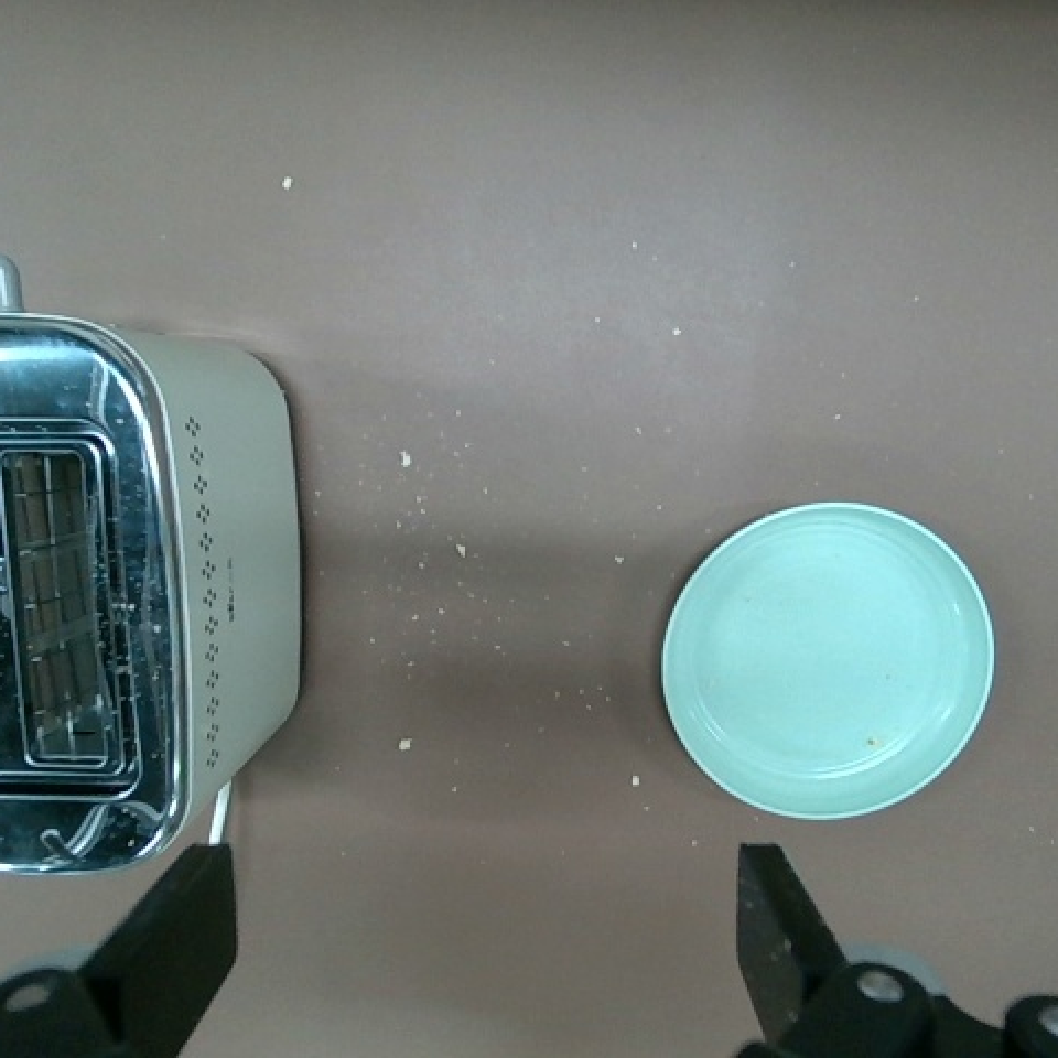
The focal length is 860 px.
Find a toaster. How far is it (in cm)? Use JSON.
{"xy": [67, 519], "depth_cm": 38.3}
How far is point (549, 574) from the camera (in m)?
0.535
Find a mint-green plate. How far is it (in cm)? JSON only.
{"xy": [827, 649], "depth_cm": 53.0}
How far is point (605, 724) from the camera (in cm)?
55.0
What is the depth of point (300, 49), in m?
0.492
